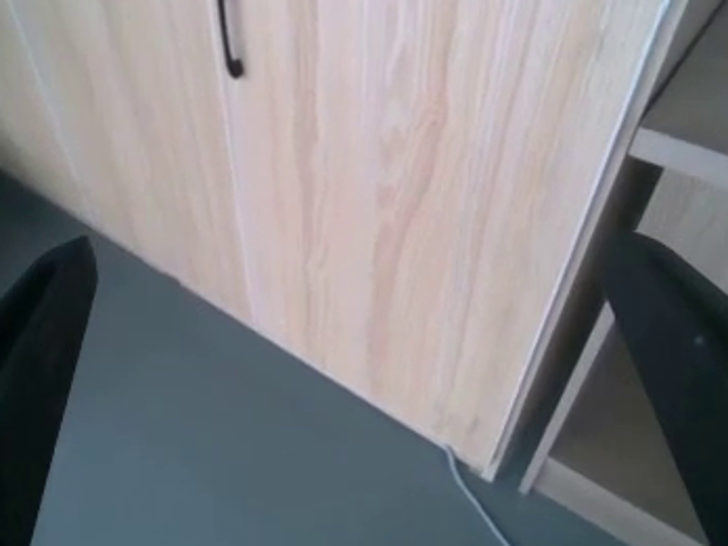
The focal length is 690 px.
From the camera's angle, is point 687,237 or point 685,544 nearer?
point 687,237

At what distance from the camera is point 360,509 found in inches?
39.39

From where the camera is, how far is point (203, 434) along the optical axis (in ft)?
3.463

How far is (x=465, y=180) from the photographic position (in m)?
0.675

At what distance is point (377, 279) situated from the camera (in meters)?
0.841

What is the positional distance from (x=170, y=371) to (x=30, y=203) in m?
0.519

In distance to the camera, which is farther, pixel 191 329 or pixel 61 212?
pixel 61 212

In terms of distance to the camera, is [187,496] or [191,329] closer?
[187,496]

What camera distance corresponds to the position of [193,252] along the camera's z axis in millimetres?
1051

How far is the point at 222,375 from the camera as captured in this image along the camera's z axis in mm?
1122

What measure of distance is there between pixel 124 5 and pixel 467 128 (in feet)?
1.425

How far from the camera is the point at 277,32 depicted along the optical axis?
67.6 cm

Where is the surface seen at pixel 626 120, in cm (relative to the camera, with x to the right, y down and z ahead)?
(20.3, -11.8, 55.9)

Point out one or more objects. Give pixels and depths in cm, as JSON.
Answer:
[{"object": "cabinet doors", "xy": [450, 126], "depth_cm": 64.5}]

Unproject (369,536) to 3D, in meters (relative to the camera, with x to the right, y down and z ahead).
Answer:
(0.007, 0.382, 0.979)

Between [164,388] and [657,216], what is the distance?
2.615 feet

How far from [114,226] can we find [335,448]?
541 millimetres

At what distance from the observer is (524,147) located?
2.028 feet
